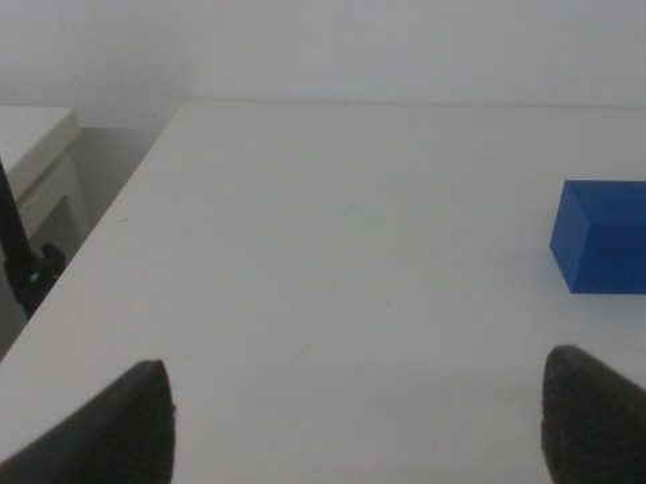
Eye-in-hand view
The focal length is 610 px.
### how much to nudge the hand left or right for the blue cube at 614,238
Maybe 14.5 centimetres to the right.

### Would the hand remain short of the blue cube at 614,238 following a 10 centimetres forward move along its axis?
Yes

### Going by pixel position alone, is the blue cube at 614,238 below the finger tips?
No.

